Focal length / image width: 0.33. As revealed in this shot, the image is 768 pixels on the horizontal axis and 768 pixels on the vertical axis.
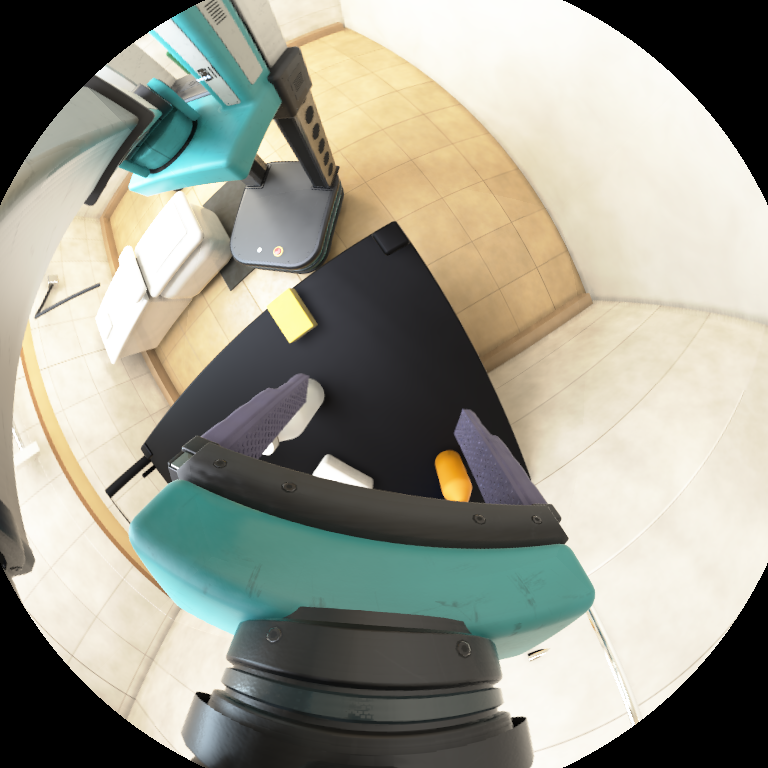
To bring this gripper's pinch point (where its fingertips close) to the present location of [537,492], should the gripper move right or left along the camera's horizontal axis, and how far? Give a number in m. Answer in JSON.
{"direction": "right", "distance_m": 0.076}

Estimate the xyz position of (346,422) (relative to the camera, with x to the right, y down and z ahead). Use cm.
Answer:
(-8.0, 8.3, 54.0)

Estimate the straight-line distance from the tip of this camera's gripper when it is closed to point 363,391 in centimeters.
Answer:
31.4

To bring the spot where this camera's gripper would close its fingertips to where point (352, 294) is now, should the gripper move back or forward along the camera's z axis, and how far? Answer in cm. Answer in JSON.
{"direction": "forward", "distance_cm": 25.6}

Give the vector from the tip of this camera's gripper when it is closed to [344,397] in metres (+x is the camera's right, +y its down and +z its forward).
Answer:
(-0.082, 0.010, 0.316)

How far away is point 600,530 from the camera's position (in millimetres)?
323

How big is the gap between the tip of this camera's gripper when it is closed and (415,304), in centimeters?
31.4

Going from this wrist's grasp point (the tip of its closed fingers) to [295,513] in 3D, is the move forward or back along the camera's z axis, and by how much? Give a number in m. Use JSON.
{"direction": "back", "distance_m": 0.150}

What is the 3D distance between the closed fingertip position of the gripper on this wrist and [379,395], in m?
0.31

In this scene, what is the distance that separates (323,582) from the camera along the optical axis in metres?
0.04

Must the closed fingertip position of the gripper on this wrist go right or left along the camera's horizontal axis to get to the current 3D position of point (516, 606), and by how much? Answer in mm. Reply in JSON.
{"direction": "right", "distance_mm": 31}

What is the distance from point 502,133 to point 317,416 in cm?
178.8

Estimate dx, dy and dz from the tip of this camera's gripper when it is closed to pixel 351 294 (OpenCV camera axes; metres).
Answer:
(-0.062, -0.188, 0.256)

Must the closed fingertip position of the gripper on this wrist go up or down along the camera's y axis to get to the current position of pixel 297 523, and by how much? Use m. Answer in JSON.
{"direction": "down", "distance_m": 0.017}

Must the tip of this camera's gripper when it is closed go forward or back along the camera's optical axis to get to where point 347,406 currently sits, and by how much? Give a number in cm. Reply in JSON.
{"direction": "forward", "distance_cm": 32.1}

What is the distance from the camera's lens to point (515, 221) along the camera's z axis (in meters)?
1.12

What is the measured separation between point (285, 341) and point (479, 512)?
497 millimetres

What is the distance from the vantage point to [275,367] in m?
0.51

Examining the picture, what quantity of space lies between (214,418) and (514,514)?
67.9 cm

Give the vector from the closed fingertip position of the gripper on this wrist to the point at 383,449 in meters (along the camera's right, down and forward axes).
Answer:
(-0.001, 0.128, 0.349)
